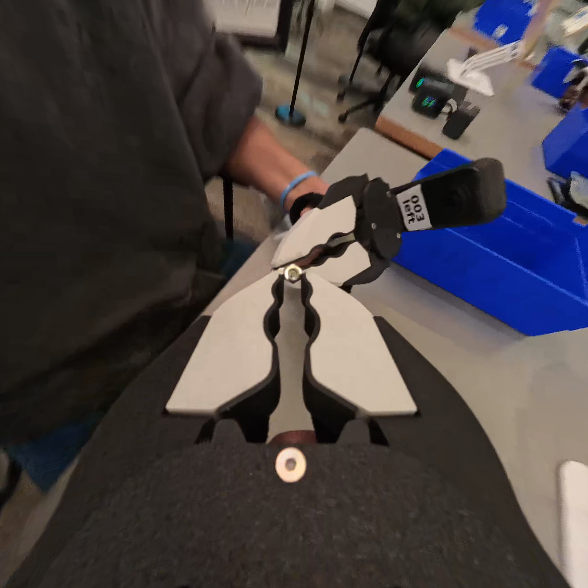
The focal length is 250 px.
does the spot at (x=530, y=211) sit closer to the lens than the spot at (x=137, y=387) does

No

I want to know how far the spot at (x=194, y=224) is from the camera.

Around 14 in

distance from camera to the spot at (x=404, y=255)?

Around 15 in

